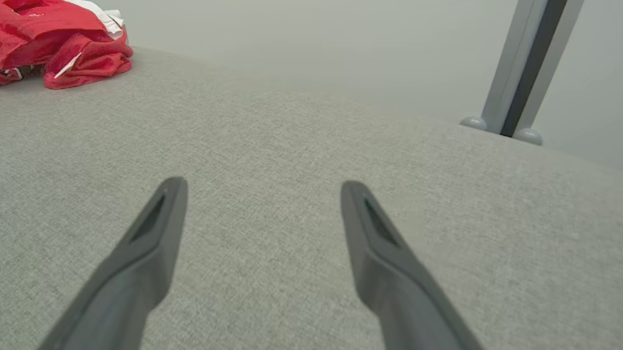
For this photo, is pixel (x=249, y=251) or pixel (x=449, y=76) closer to the camera?
Pixel (x=249, y=251)
Now find how far pixel (x=229, y=252) is from pixel (x=269, y=231). (in mm) A rough figure will do. Say it as you would aloud.
Twenty-seven millimetres
Guess how far pixel (x=229, y=252) is from the lens. (in mm) A rough figure will do. Say it as you would aloud.
Two hundred nine millimetres
Tell me how far into the scene pixel (x=269, y=231) sits, measured from the camera. (in mm) A rough figure will do. Say it as you would aloud.
Two hundred twenty-four millimetres
